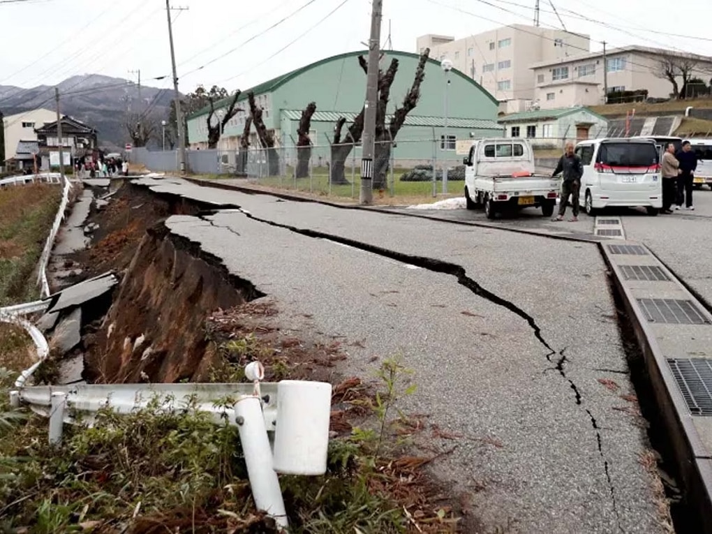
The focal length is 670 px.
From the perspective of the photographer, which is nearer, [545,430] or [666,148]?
[545,430]

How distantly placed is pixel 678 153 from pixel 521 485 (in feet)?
55.9

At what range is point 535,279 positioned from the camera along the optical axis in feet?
26.8

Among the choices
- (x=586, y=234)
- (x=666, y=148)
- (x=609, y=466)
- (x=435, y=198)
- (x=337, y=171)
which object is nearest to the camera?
(x=609, y=466)

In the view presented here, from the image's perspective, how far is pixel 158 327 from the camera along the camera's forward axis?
986 centimetres

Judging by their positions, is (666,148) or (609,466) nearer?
(609,466)

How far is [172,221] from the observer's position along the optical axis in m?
15.5

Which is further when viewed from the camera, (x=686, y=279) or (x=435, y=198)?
(x=435, y=198)

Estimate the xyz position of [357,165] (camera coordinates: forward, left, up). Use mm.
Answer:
(40375, -63, 6159)

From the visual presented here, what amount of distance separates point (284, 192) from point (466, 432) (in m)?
24.6

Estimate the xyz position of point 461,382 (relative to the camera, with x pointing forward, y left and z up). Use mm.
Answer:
(4535, -713, -787)

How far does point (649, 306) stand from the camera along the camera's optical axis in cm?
676

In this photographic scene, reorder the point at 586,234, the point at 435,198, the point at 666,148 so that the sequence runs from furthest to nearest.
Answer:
the point at 435,198 > the point at 666,148 > the point at 586,234

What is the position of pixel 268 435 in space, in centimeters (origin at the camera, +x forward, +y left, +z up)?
(301, 39, -76)

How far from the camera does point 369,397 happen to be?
13.9 feet

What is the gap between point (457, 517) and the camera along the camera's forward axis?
2895mm

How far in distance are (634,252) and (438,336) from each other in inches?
238

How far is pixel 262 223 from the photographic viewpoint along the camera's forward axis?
15.2m

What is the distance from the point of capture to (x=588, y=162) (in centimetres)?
1681

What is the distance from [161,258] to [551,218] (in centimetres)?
908

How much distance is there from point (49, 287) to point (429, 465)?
1530cm

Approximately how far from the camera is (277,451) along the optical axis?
105 inches

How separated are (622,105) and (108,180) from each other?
46.1 metres
